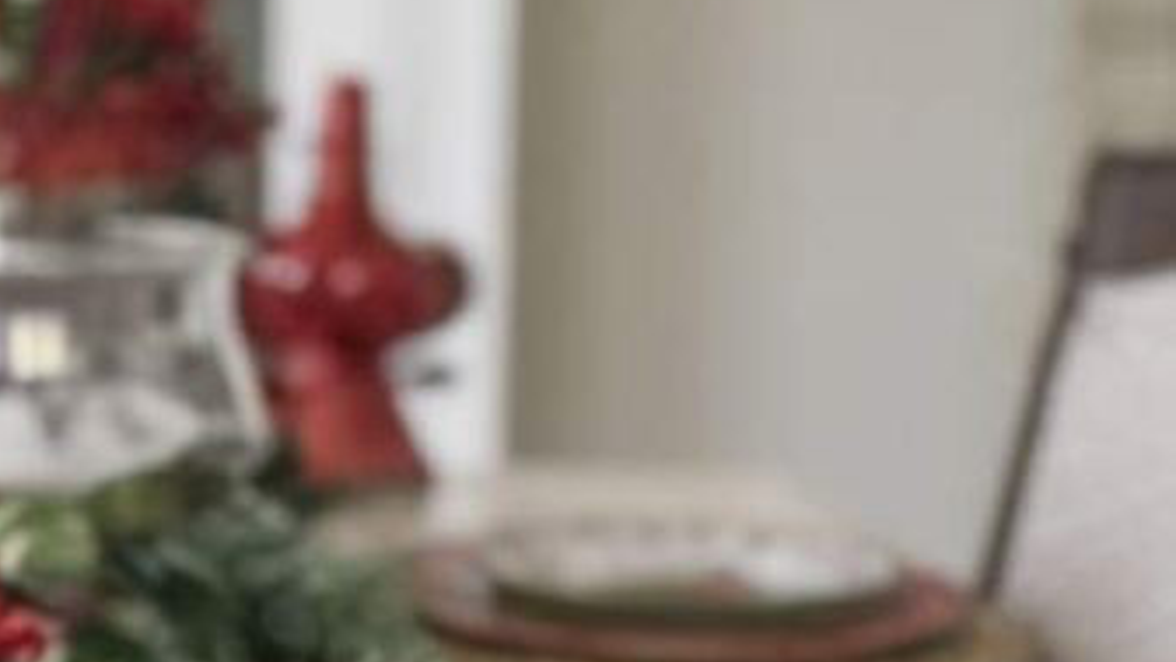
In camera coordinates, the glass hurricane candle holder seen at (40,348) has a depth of 3.23 metres.
